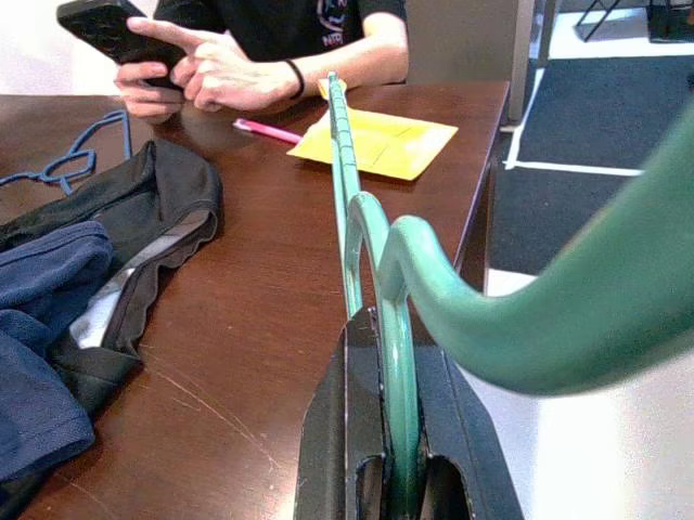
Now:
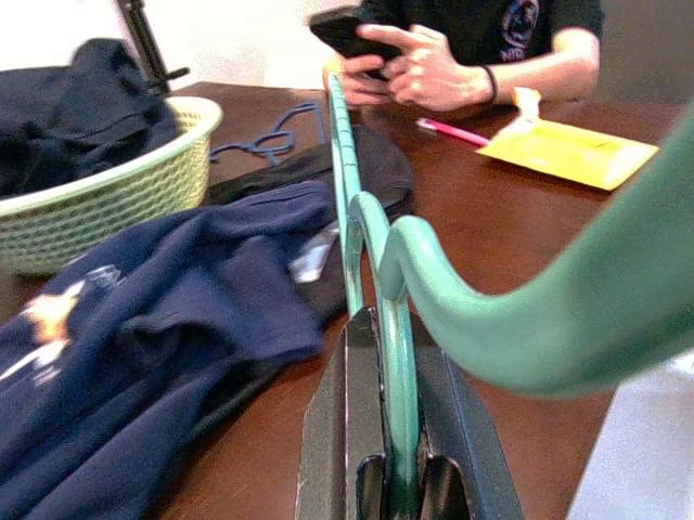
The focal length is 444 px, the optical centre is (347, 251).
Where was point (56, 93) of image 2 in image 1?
out of view
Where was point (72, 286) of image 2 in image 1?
out of view
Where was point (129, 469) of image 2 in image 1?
out of view
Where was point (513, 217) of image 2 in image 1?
[308, 234]
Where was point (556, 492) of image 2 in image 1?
out of view
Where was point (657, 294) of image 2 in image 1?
on the gripper
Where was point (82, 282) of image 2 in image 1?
out of view
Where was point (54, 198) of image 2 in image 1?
out of view
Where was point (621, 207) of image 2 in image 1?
on the gripper
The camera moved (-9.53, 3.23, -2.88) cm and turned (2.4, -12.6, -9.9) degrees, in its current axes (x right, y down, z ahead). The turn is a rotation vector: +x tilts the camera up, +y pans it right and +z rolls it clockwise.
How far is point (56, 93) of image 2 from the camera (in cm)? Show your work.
Match in image 1: out of view, so can't triangulate
Estimated depth ≈ 46.7 cm
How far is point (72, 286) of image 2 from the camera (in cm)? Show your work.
Match in image 1: out of view, so can't triangulate
Estimated depth ≈ 27.0 cm
